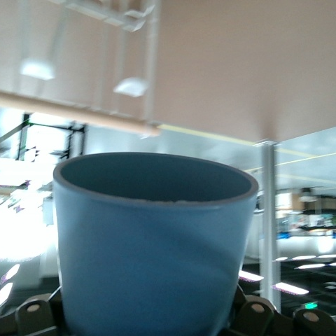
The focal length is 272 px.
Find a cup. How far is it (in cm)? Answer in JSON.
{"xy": [155, 245], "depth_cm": 7.3}
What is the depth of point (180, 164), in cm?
13.1
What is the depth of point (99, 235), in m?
0.07
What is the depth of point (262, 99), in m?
0.59
